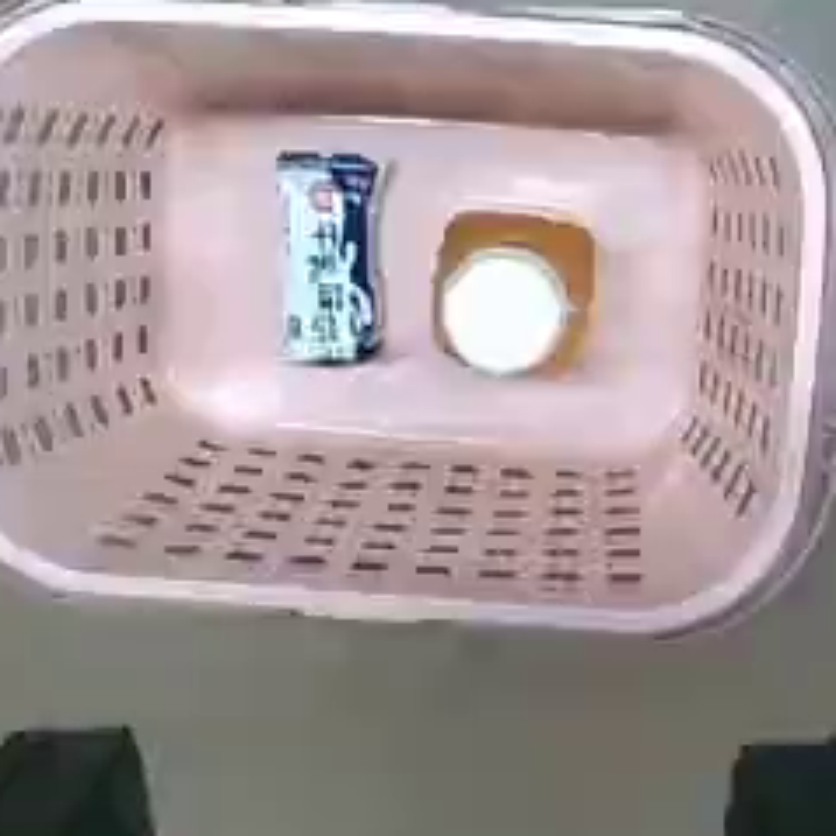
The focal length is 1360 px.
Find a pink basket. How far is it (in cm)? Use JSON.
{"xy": [120, 438], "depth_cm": 54.2}
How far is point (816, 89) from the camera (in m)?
0.58
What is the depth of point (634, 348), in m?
0.59
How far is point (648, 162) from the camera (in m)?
0.58
